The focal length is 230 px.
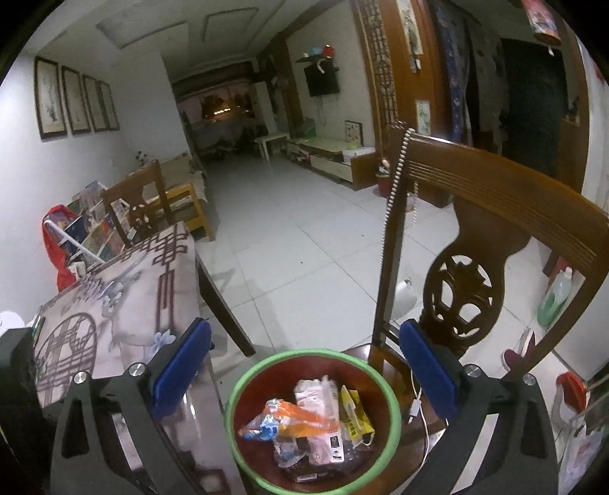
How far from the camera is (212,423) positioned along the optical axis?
8.65 inches

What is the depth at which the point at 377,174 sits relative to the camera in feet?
6.701

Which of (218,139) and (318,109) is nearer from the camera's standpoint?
(318,109)

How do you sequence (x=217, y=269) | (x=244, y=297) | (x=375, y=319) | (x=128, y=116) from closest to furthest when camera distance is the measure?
1. (x=375, y=319)
2. (x=244, y=297)
3. (x=217, y=269)
4. (x=128, y=116)

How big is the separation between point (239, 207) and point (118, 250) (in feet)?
5.206

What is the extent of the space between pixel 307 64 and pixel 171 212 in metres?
2.971

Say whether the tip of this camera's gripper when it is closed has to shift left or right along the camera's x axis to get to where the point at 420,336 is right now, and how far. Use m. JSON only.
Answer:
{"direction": "right", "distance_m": 0.049}

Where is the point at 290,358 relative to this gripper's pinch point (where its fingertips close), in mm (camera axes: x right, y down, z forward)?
(-25, 127, 223)

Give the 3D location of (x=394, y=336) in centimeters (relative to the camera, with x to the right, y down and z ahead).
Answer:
(22.6, 20.1, 53.8)

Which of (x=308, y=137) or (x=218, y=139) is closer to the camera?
(x=308, y=137)

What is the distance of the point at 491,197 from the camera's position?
0.242 m

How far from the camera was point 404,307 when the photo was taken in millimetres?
575

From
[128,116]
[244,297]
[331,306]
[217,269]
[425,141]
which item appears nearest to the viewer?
[425,141]

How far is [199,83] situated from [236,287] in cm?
484.9

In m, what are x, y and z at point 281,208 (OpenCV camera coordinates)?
(-0.237, -0.485, 2.341)

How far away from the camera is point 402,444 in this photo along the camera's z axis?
0.984ft

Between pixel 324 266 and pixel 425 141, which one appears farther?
pixel 324 266

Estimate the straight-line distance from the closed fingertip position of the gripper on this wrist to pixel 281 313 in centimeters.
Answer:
119.4

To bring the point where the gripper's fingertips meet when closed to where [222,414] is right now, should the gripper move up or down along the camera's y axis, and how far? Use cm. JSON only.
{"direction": "down", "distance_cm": 17.4}

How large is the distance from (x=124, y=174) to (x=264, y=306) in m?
2.457

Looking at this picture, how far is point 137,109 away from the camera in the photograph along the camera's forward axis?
2208 millimetres

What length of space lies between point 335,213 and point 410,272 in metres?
0.948

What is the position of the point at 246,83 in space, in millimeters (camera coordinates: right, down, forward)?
(-1320, -3930, 4154)

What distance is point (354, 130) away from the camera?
2.448m

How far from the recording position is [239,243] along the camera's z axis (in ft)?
6.426

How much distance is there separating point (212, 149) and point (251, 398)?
5.540 meters

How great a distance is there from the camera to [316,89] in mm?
2565
